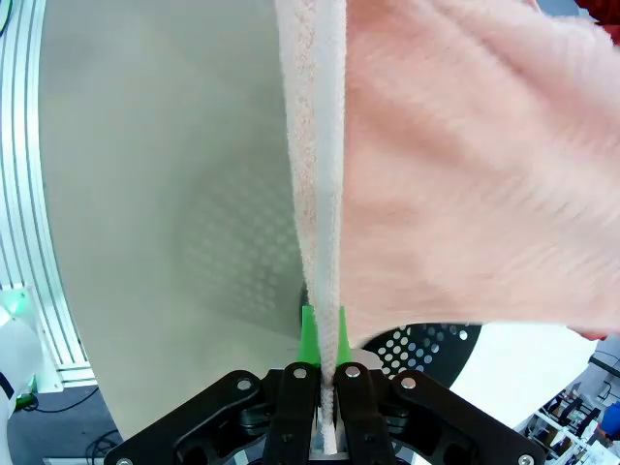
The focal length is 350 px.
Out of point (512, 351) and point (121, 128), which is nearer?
point (121, 128)

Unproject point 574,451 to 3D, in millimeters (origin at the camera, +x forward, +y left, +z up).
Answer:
(2294, -2660, -2137)

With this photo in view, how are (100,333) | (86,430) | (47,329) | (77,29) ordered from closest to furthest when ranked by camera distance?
(77,29) < (100,333) < (47,329) < (86,430)

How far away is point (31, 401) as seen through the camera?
0.533m

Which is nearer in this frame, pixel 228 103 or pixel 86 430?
pixel 228 103

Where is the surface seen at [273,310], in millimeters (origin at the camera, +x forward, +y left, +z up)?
(557, 60, -115)

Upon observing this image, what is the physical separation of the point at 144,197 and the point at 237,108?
0.591 feet

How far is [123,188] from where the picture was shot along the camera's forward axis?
431mm

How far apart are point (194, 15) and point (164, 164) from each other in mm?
221

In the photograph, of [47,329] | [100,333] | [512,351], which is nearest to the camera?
[100,333]

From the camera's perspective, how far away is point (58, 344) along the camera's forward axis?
56.0 centimetres

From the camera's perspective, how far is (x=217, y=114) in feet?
1.493

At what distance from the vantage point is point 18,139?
17.88 inches

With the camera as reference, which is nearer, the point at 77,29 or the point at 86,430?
the point at 77,29

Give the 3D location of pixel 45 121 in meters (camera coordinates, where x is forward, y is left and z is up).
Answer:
(0.363, 0.367, 0.163)

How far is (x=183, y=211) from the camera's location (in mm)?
470

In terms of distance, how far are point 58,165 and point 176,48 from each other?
23.0 cm

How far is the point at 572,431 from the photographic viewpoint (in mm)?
2408

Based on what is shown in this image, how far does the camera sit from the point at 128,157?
16.70 inches

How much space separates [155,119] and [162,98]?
1.22 inches

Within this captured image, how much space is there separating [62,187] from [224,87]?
10.58 inches

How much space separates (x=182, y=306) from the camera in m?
0.500

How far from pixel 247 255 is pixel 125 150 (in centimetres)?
23.6
